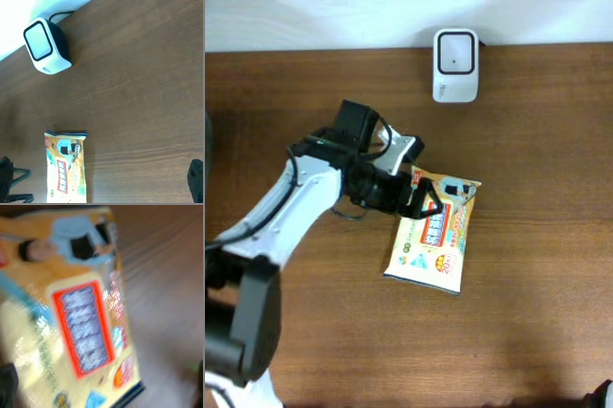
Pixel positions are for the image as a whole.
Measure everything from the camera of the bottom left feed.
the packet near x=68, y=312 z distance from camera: 6.0 inches
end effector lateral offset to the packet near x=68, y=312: 1.3 inches left
